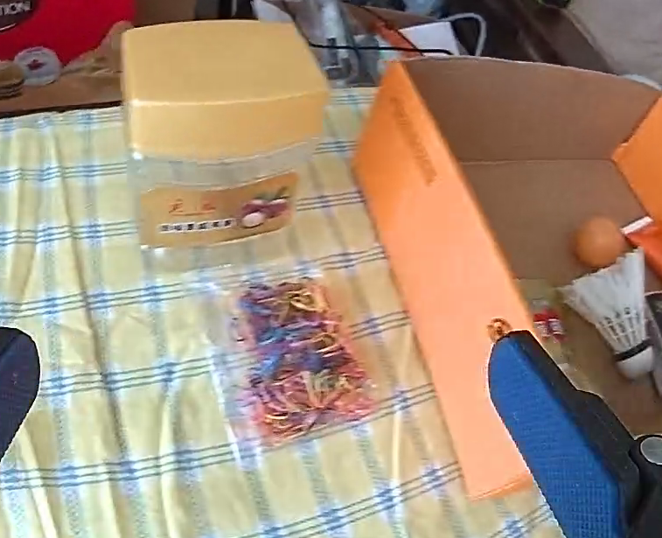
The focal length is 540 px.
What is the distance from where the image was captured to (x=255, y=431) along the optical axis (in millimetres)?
261

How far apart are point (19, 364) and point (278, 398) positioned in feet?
0.586

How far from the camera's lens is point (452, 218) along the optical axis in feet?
0.869

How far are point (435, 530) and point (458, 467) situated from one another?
0.125 feet

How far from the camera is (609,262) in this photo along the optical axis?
0.363 metres

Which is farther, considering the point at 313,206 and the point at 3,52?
the point at 3,52

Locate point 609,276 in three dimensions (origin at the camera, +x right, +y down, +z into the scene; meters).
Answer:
(0.174, 0.011, 0.308)

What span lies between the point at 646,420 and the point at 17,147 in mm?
463

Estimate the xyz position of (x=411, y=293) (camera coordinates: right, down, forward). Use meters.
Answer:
(0.047, 0.015, 0.313)

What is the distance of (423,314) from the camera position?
302mm

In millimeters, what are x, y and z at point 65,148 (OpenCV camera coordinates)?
(-174, -76, 319)

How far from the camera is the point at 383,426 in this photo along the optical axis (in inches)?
11.00

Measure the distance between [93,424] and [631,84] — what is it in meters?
0.468

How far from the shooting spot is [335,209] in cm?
35.4

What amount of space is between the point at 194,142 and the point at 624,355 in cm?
29.7

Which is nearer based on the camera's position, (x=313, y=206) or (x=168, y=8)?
(x=313, y=206)

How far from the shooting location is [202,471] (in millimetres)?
242

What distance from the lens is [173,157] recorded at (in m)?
0.221

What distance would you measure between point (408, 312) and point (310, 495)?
0.122m

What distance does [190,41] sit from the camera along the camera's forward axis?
0.220 metres

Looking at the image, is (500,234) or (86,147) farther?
(500,234)

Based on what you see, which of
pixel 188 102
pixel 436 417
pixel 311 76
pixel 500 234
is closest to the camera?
pixel 188 102

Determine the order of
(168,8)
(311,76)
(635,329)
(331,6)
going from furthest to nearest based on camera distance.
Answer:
(331,6), (168,8), (635,329), (311,76)
